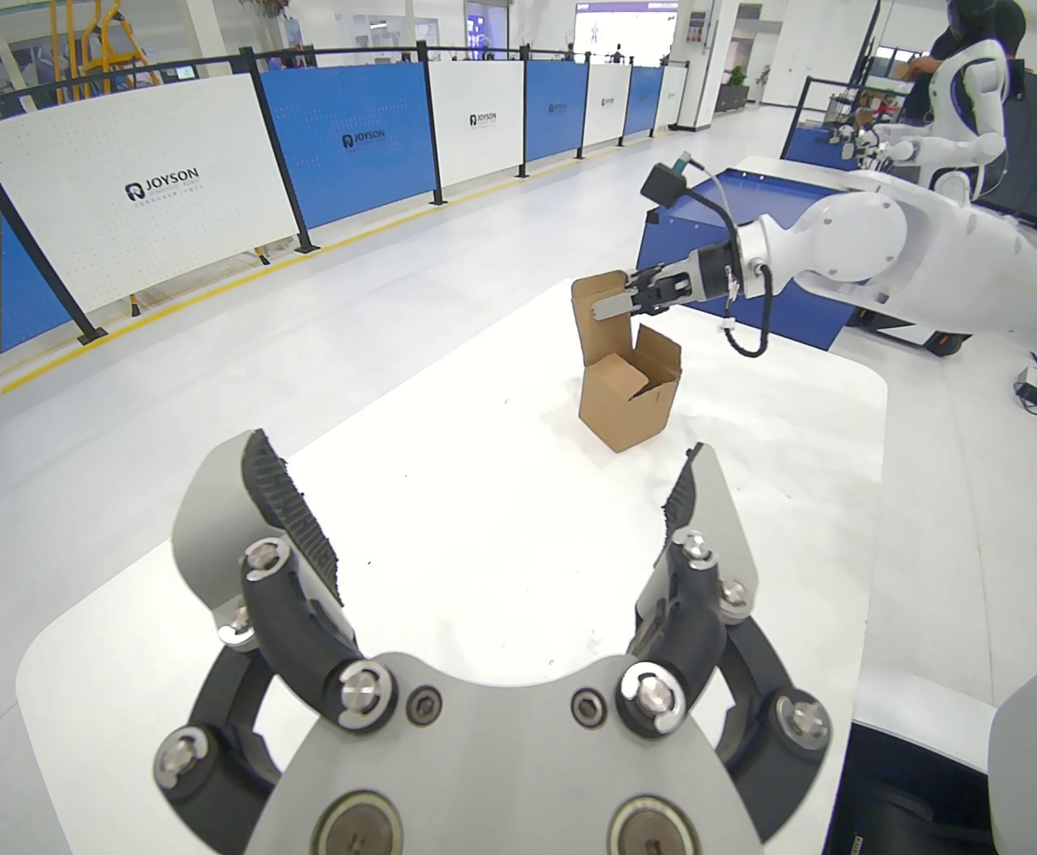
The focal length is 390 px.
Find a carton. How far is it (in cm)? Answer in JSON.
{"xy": [628, 393], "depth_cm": 43.8}
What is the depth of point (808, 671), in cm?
30.4
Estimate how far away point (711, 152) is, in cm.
460.9
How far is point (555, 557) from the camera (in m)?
0.380
